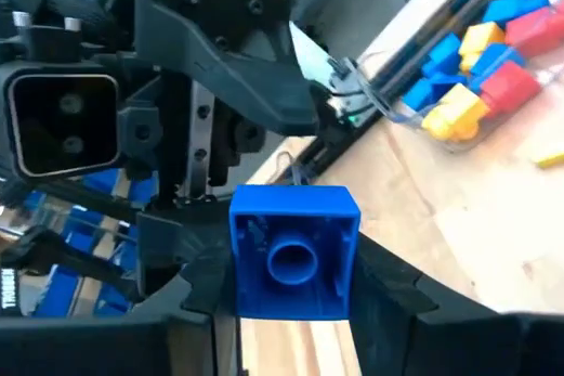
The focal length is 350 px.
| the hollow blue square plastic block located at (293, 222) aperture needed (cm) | 3.1 |
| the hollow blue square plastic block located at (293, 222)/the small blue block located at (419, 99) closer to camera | hollow blue square plastic block |
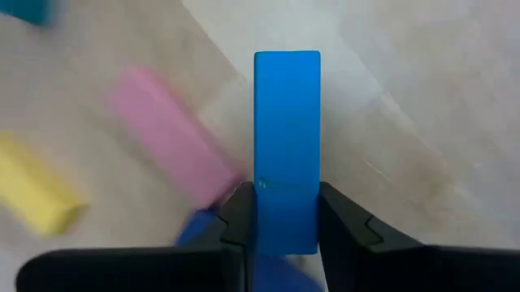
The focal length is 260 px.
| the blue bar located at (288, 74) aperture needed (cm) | 2.2 |
